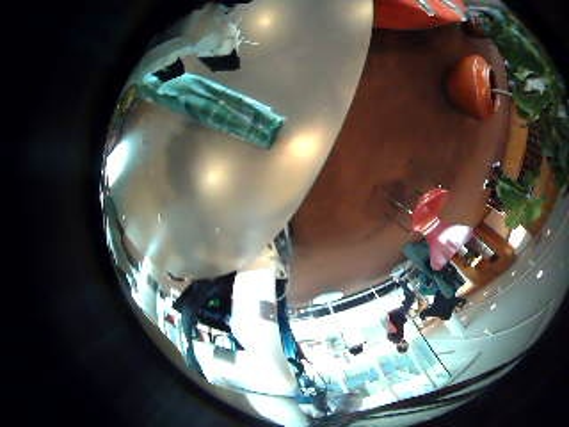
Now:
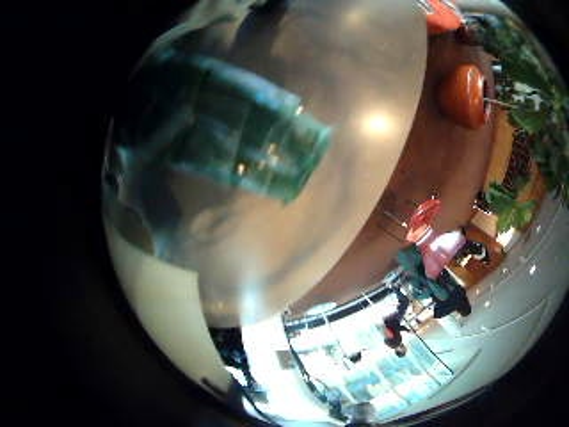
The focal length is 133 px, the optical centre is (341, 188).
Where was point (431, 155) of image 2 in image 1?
[439, 146]
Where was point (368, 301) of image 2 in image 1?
[375, 294]
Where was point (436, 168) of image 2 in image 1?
[445, 159]
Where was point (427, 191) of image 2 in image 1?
[435, 181]
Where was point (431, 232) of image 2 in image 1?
[438, 223]
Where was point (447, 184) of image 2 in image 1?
[457, 177]
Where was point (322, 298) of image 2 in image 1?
[328, 286]
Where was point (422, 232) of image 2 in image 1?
[429, 222]
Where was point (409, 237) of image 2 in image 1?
[415, 226]
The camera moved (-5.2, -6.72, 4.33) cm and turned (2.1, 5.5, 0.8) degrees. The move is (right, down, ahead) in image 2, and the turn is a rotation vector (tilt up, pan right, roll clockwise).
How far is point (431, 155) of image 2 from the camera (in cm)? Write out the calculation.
In image 1: (439, 146)
Lens distortion: too large to triangulate
Depth ≈ 132.4 cm
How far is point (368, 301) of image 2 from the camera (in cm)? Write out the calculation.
In image 1: (375, 294)
Lens distortion: too large to triangulate
Depth ≈ 235.5 cm
